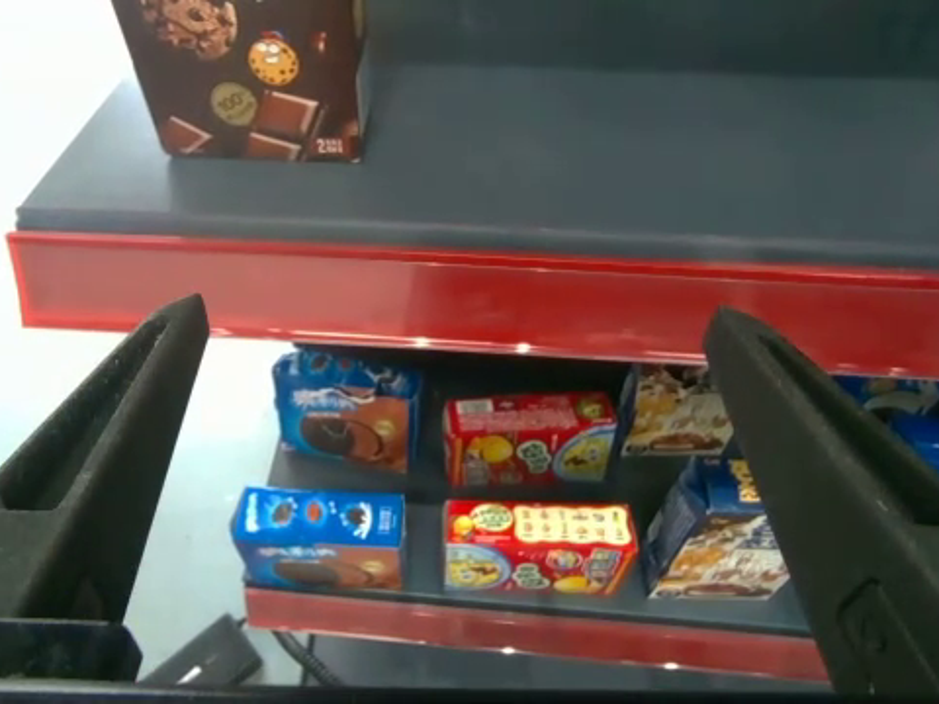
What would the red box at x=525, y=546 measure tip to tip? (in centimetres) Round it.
Roughly 15 centimeters
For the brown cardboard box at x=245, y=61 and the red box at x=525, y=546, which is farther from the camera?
The red box
